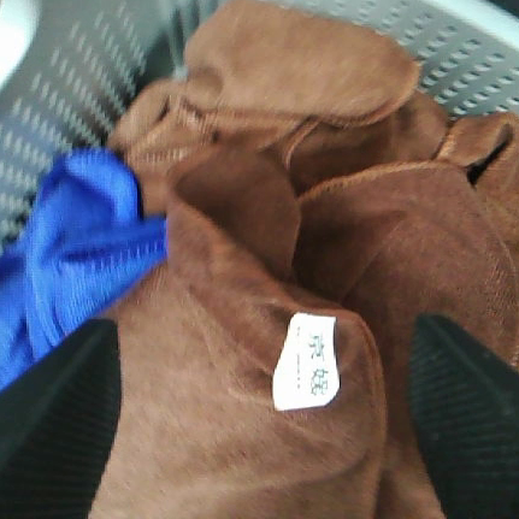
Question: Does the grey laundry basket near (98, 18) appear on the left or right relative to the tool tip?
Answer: left

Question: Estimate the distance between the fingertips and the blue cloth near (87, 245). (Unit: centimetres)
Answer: 13.4

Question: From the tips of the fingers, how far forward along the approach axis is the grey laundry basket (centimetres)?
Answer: 11.3

